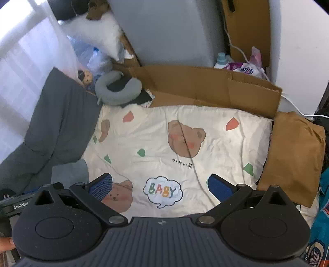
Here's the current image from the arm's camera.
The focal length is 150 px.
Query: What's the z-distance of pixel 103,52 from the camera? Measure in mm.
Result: Its depth is about 783 mm.
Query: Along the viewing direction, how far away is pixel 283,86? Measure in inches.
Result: About 17.2 in.
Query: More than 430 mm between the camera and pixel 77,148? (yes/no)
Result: Yes
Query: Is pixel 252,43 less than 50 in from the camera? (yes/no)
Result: Yes
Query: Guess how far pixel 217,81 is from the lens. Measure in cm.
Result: Maybe 62.7 cm.
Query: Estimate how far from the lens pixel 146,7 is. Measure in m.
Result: 0.494 m or so.
